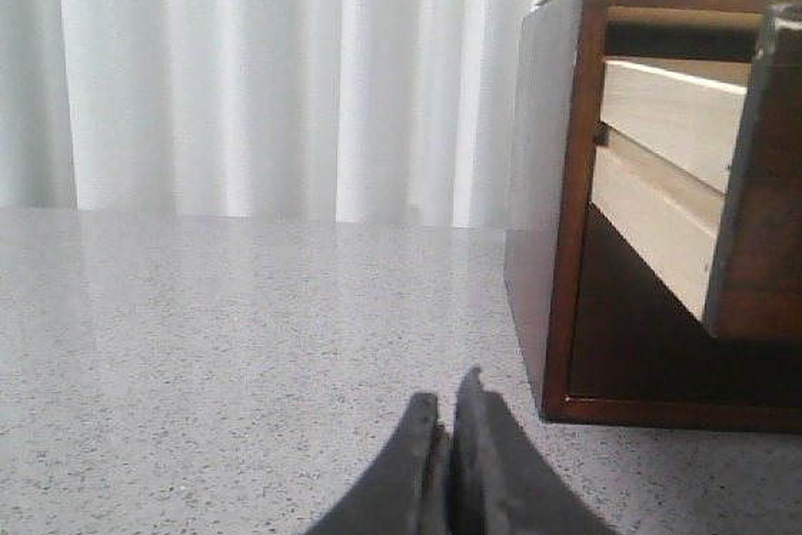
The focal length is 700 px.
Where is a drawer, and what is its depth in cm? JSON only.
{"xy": [758, 179], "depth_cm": 16.9}
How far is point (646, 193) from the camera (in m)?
0.25
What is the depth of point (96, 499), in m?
0.28
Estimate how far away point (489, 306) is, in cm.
52.5
